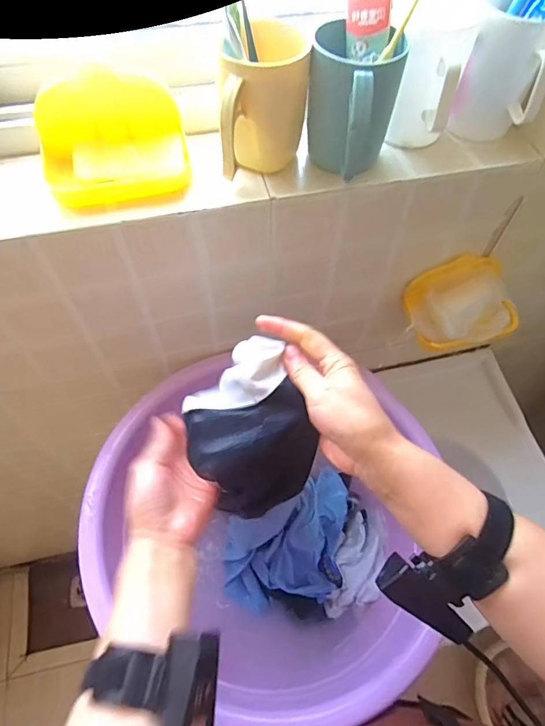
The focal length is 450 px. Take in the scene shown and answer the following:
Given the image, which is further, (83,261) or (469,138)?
(469,138)

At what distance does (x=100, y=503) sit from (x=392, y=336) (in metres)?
0.468

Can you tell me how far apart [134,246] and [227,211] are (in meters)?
0.099

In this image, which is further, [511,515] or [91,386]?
[91,386]

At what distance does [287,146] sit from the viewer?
0.438m

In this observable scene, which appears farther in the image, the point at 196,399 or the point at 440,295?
the point at 440,295

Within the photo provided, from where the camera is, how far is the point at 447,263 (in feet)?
1.907

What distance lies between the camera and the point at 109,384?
24.41 inches

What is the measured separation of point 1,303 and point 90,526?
0.827 ft

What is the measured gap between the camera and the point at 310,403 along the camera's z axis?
0.354m

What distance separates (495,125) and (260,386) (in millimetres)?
383

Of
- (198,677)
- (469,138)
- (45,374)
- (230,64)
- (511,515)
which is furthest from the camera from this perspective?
(45,374)

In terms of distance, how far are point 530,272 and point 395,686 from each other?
22.37 inches

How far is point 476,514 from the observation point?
0.319m

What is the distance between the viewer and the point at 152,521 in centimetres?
38.8

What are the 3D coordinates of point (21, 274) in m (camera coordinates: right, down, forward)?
(-0.242, -0.085, 0.435)

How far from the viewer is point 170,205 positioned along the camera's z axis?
432mm

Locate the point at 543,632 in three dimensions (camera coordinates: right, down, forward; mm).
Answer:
(180, 179, 299)

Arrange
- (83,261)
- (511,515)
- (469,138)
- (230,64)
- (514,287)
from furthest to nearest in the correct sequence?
(514,287) > (469,138) > (83,261) > (230,64) > (511,515)

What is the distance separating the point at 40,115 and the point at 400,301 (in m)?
0.471

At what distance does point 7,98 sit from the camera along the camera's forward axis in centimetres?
46.7

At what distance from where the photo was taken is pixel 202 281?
1.683 feet

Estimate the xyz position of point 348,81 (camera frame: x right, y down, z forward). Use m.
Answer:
(0.064, -0.237, 0.380)
